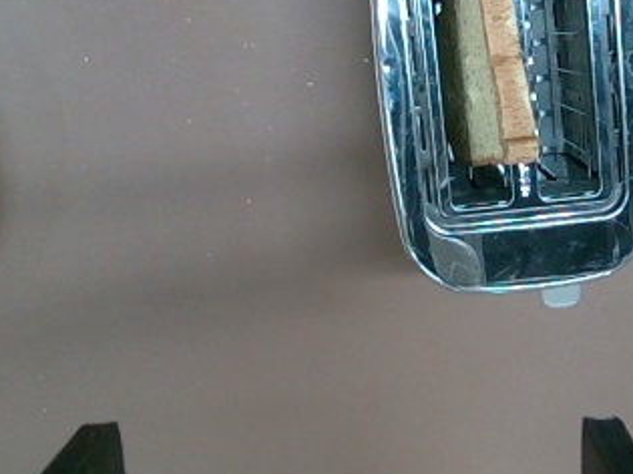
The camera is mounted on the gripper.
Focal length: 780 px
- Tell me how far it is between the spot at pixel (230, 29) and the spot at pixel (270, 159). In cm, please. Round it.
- 11cm
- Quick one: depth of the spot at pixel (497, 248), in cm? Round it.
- 46cm
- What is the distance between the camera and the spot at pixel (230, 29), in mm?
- 620mm
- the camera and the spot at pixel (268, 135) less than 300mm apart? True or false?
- false
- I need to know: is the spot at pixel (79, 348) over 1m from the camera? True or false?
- false
